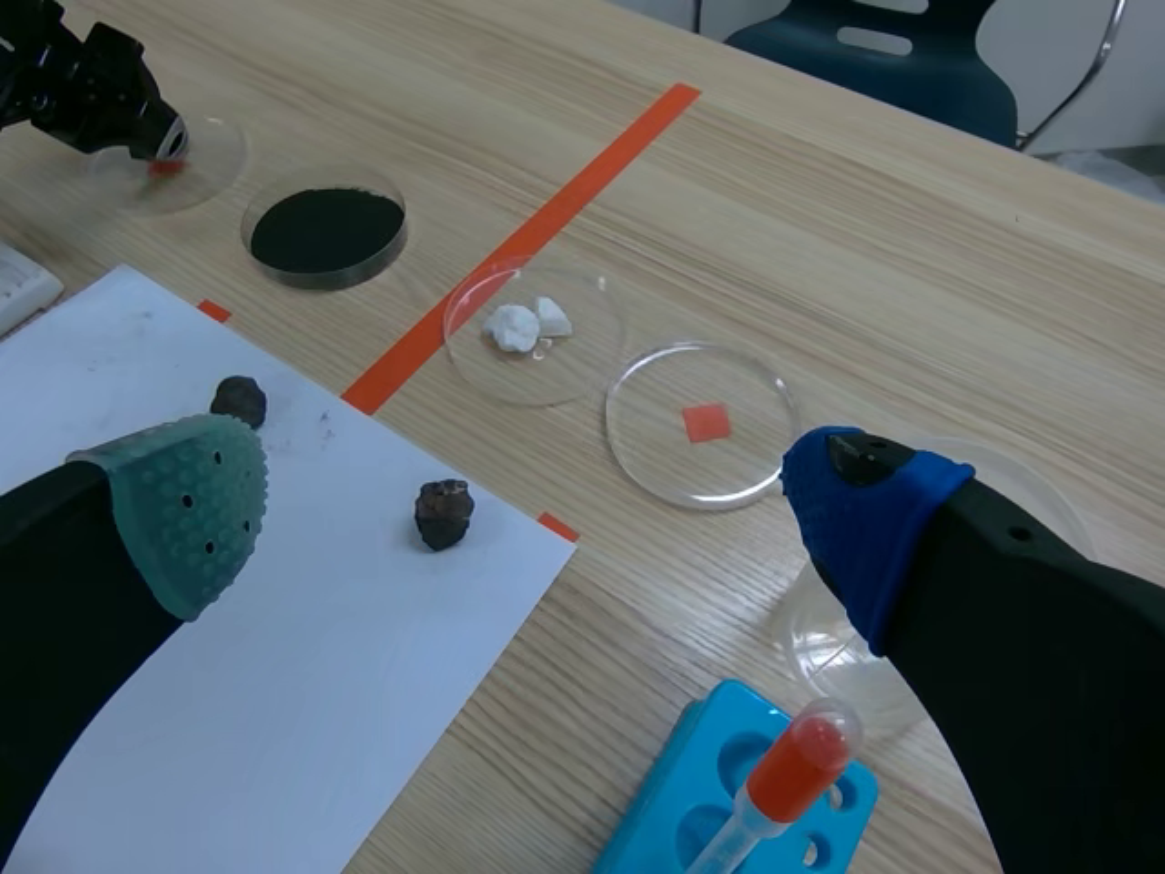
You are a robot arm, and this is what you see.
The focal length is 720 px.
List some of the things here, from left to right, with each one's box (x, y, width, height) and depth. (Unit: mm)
1. white paper sheet: [0, 268, 573, 606], 264 mm
2. white plastic device: [0, 242, 64, 95], 362 mm
3. clear petri dish: [87, 115, 162, 100], 444 mm
4. dark brown rock: [209, 375, 59, 55], 322 mm
5. clear petri dish: [240, 166, 168, 125], 399 mm
6. dark brown rock: [415, 479, 60, 73], 292 mm
7. clear petri dish: [442, 262, 182, 144], 352 mm
8. white chalk piece: [482, 304, 57, 49], 351 mm
9. white chalk piece: [535, 297, 38, 42], 358 mm
10. clear petri dish: [604, 342, 197, 168], 335 mm
11. plastic dropper: [686, 699, 177, 175], 143 mm
12. dark blue chair: [726, 0, 399, 147], 859 mm
13. clear petri dish: [774, 437, 320, 299], 281 mm

